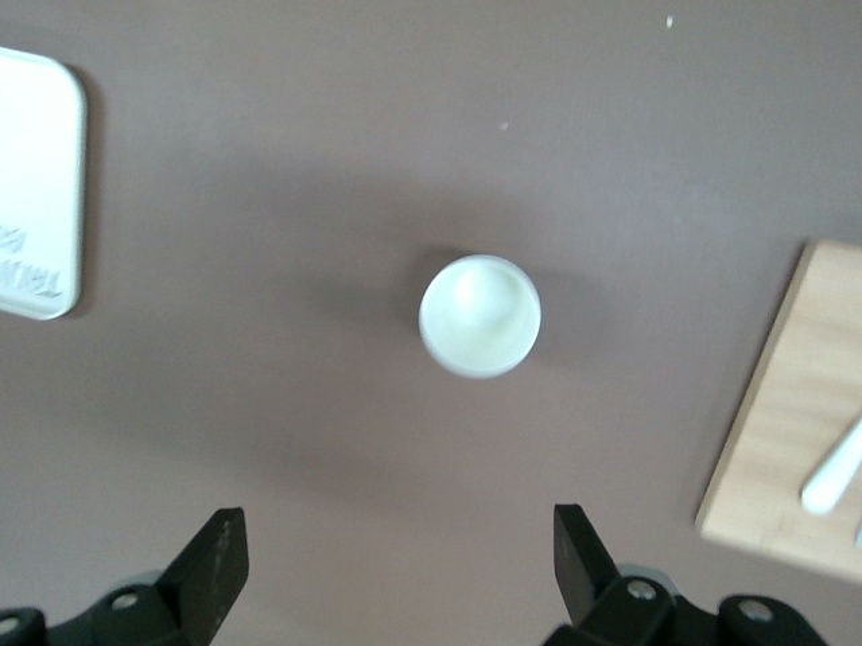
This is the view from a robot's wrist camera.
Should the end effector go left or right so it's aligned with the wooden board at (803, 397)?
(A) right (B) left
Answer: (A) right
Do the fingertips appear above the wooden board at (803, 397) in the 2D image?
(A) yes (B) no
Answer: (B) no
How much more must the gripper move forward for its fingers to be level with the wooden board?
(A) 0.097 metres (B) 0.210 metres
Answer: (B) 0.210 metres
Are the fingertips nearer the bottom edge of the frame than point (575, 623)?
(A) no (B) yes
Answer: (A) no
